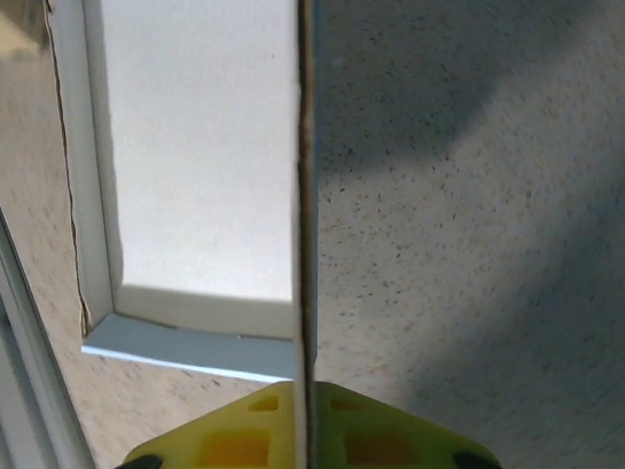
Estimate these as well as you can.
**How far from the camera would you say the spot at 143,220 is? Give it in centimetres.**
24.2 centimetres

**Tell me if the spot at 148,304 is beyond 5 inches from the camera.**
Yes

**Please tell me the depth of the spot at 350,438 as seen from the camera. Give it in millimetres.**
70 millimetres

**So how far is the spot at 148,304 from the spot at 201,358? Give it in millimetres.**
48 millimetres

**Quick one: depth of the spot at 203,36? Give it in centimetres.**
21.6 centimetres

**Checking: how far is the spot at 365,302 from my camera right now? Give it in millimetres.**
300 millimetres

